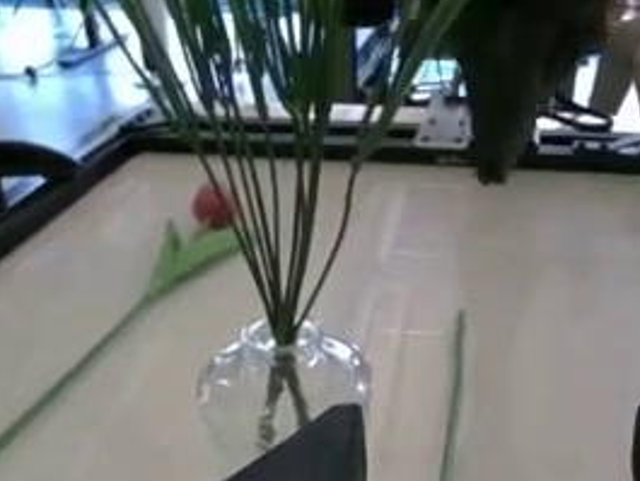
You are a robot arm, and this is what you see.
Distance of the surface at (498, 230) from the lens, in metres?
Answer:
It's roughly 0.619 metres from the lens.
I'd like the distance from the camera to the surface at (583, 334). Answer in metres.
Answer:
Close to 0.480 metres.
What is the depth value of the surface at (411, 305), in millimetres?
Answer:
It's 524 millimetres away.
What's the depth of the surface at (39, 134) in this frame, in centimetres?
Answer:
330.8 centimetres or so.
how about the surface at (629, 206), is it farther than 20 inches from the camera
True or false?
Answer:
true
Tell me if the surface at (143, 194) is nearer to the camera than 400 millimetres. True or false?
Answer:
false
